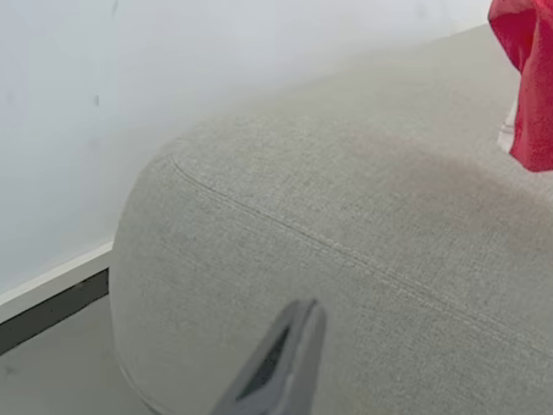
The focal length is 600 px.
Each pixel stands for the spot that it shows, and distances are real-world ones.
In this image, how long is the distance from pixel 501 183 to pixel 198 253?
230 mm

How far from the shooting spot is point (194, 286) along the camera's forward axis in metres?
0.461

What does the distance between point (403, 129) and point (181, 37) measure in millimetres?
374

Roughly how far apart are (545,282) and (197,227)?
250 millimetres

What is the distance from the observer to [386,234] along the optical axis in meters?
0.403

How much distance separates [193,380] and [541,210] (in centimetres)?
30.2

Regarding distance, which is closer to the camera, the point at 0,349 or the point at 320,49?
the point at 0,349

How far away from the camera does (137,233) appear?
0.500 m

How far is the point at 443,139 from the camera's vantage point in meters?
0.485

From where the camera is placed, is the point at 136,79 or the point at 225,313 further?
the point at 136,79

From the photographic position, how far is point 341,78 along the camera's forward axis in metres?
0.606

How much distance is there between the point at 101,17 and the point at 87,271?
0.973ft

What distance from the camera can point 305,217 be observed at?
42.5 cm

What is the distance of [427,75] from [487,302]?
12.53 inches

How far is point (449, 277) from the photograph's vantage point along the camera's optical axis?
37.4 centimetres

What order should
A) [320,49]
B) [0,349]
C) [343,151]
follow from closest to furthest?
1. [343,151]
2. [0,349]
3. [320,49]

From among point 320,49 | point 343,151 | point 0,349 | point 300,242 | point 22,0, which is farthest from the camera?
point 320,49

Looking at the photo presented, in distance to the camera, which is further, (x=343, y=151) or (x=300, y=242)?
(x=343, y=151)

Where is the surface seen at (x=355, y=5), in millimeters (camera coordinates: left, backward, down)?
(-135, -1030, -338)

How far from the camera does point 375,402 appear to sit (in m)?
0.382

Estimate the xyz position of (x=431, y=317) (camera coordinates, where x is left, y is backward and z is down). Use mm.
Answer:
(-97, -365, 70)

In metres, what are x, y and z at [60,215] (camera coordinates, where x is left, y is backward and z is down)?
(0.232, -0.740, 0.012)

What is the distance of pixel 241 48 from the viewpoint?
2.831 feet
